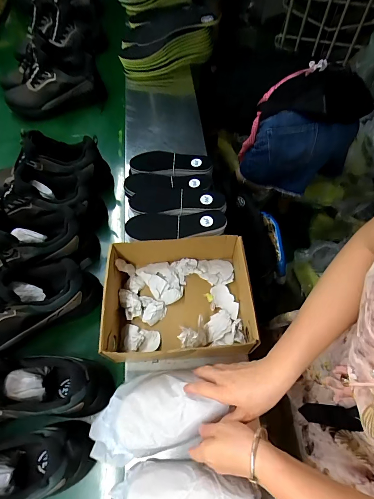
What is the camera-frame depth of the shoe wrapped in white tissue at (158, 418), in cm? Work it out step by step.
Edges: (94, 445), (229, 408)
Physical size parallel to the image plane ≈ 22.4 cm
Size in pixels = √((229 - 94)² + (445 - 408)²) = 140 px
Focal length ≈ 290 px
Depth = focal length · physical size / size in pixels = 290 · 22.4 / 140 = 46.4 cm
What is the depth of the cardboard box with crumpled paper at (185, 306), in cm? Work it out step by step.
Edges: (101, 306), (254, 306)
Physical size parallel to the image plane ≈ 30.2 cm
Size in pixels = 254 - 101 = 153 px
Depth = focal length · physical size / size in pixels = 290 · 30.2 / 153 = 57.2 cm
